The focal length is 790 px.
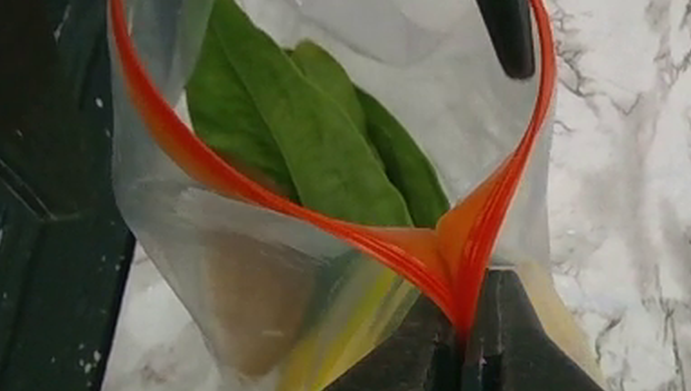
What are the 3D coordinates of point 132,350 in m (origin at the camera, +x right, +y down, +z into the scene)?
(-0.097, 0.073, 0.399)

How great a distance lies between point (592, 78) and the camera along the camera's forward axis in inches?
17.00

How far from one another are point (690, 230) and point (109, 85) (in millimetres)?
322

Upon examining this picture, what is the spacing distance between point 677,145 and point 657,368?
0.126m

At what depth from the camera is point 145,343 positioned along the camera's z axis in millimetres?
400

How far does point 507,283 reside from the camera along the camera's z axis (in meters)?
0.131

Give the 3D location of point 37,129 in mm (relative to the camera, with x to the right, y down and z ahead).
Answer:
(-50, -11, 143)

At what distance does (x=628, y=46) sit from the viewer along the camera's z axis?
438mm

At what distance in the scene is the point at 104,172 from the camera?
436mm

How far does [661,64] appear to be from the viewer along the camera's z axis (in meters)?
0.432

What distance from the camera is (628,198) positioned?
1.327 ft

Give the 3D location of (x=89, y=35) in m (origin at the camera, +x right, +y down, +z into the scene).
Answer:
(-0.136, -0.088, 0.465)

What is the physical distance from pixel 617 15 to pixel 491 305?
377 mm

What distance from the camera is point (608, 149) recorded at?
16.38 inches

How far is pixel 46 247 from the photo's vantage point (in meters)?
0.423
